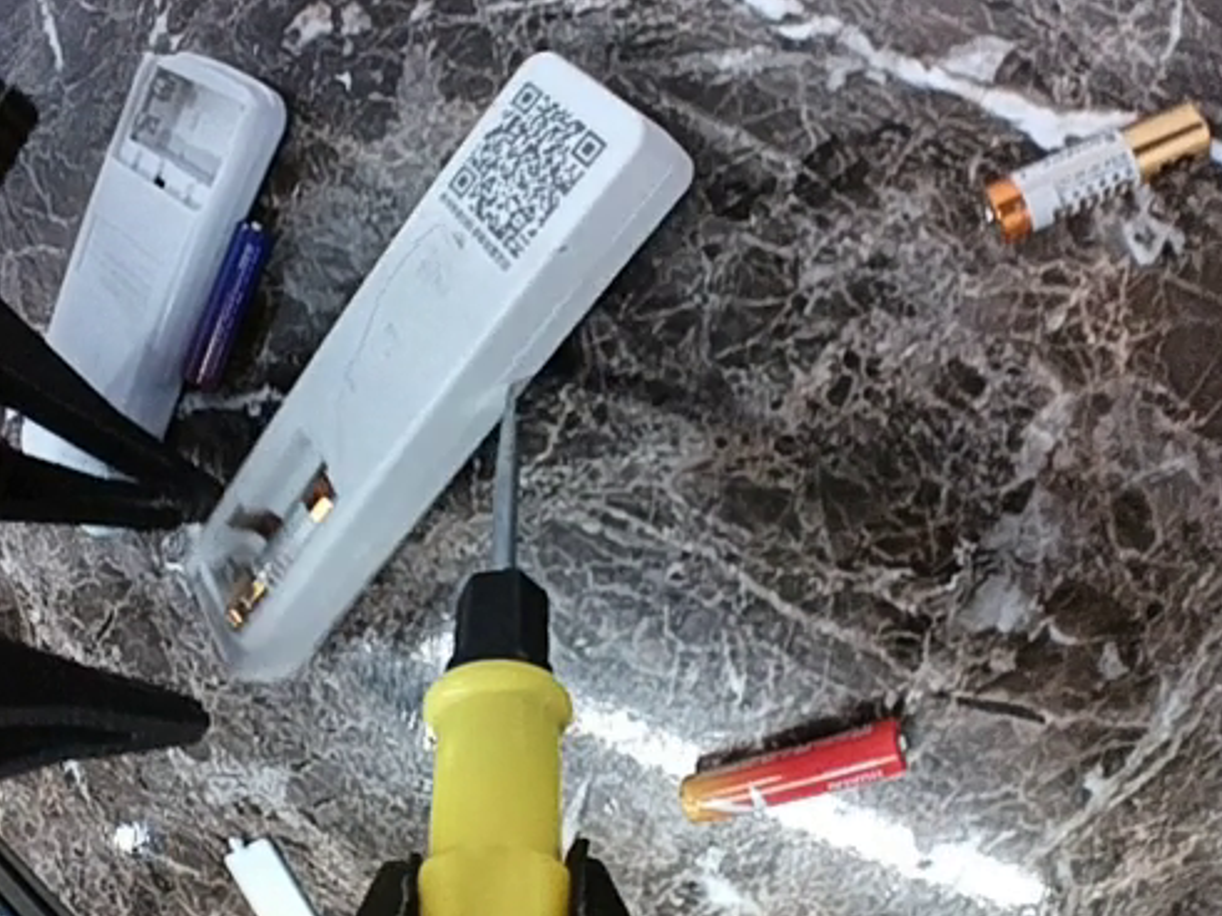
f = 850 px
Turn the image a quarter turn counterclockwise. Which of the red battery located at 864,755 or the white remote control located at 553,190 would then be further right? Answer in JSON.
Answer: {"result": "the red battery"}
Picture a shutter sliding up over the image from the bottom. Which gets covered first: the red battery located at 864,755 or the white remote control? Answer in JSON.
Answer: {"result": "the red battery"}
From the viewpoint of someone standing in front of the camera but facing toward the lens, on which side, left or right, does the red battery located at 864,755 sit relative to the white remote control? Answer in JSON.
Answer: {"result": "left"}
To close the gap between the white remote control and the red battery located at 864,755 by moving only the red battery located at 864,755, which way should the arm slide it in the image, right or left? Answer in JSON.
Answer: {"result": "left"}
